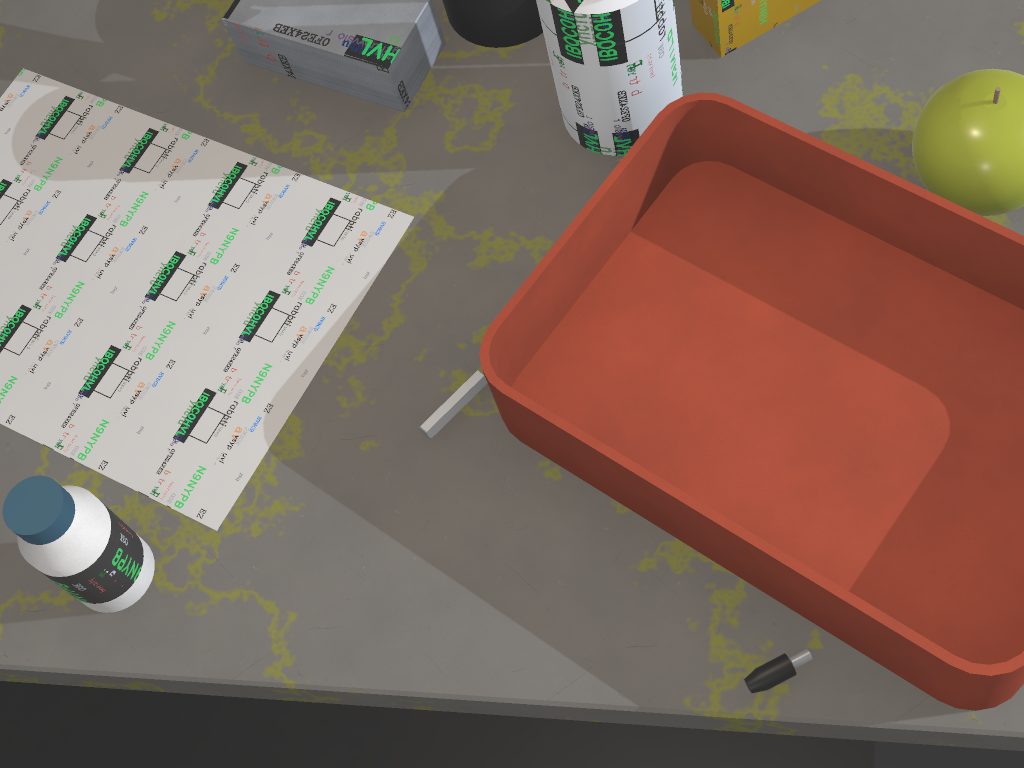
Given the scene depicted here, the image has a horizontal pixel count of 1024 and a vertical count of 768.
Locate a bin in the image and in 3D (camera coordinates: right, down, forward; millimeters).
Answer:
(794,384), at (144, 0, 751)

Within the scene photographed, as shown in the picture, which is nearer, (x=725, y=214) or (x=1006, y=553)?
(x=1006, y=553)

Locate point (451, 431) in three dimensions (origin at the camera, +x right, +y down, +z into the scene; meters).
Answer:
(-0.032, 0.025, 0.776)

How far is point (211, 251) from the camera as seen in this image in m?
0.85

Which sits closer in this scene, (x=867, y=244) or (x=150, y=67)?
(x=867, y=244)

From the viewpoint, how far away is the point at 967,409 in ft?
2.39

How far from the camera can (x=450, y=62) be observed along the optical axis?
2.911ft

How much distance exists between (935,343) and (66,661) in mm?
472

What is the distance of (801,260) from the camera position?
0.78 meters

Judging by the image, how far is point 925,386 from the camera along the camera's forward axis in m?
0.74

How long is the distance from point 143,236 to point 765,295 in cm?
36.4

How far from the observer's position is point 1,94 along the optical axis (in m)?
0.94

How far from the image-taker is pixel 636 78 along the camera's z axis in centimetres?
77.1

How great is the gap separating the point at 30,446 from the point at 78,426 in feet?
0.09

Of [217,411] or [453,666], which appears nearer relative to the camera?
[453,666]

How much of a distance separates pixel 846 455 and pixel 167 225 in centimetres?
41.4

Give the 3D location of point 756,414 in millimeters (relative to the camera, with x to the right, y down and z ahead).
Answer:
(124, 15, 748)

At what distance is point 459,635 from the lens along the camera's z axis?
725mm
